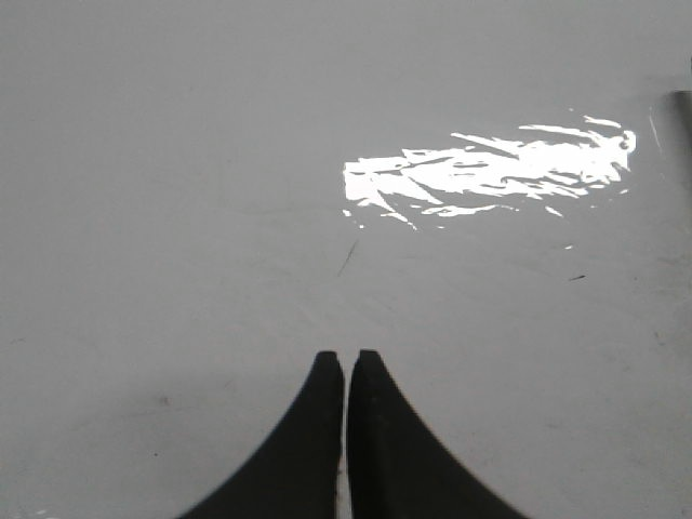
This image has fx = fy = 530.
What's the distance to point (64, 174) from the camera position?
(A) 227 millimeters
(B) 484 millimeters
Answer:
A
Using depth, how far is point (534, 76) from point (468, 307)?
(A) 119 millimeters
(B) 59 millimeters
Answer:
A
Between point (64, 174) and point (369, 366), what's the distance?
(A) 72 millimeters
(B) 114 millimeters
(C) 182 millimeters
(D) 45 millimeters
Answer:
C
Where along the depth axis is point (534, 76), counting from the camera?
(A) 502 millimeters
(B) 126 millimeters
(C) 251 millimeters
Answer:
C
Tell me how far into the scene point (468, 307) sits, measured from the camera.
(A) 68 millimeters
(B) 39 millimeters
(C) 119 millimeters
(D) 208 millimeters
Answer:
D
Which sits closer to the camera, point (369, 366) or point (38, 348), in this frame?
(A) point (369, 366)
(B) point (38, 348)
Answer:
A
